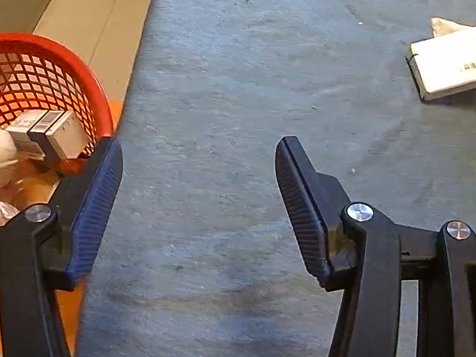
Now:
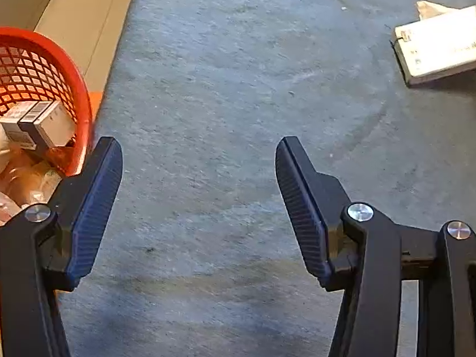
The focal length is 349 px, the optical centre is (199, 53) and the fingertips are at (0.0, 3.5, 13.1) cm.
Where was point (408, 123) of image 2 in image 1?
[424, 139]
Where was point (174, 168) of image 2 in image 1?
[201, 184]
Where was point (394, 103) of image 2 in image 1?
[410, 118]
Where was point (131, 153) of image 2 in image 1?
[155, 168]
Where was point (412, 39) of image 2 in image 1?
[426, 56]
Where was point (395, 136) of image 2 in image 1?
[412, 151]
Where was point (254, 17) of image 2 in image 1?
[275, 31]
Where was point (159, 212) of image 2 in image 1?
[186, 229]
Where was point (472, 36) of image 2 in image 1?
out of view
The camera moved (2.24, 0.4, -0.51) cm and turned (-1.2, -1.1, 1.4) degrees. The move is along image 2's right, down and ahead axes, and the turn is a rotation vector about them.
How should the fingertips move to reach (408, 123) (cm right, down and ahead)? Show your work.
Same point in image 1: (424, 139)
Lens distortion: too large to triangulate
Depth ≈ 23.3 cm
Right of the camera ≈ 16.4 cm
Down from the camera ≈ 5.5 cm
From the fingertips = (right, down, depth) - fingertips = (16.4, 5.5, 23.3) - (0.0, 3.5, 13.1) = (16.4, 2.0, 10.2) cm
Between the fingers? no
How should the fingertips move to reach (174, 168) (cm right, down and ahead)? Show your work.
Same point in image 1: (201, 184)
Lens distortion: small
Corrected for the turn = (201, 184) rotated by (1.2, 1.1, -1.4) degrees = (211, 176)
Shift in x = 211 - 174 = 37 px
Pixels from centre = 211 - 199 = 12 px
Depth = (focal length · move right - pixels from centre · move ahead) / shift = (349 · 2.24 - 12 · (-0.51)) / 37 = (781.76 - (-6.12)) / 37 = 787.88 / 37 = 21.3 cm
Right of the camera ≈ -1.6 cm
Down from the camera ≈ 7.3 cm
From the fingertips = (right, down, depth) - fingertips = (-1.6, 7.3, 21.3) - (0.0, 3.5, 13.1) = (-1.6, 3.8, 8.2) cm
Between the fingers? no
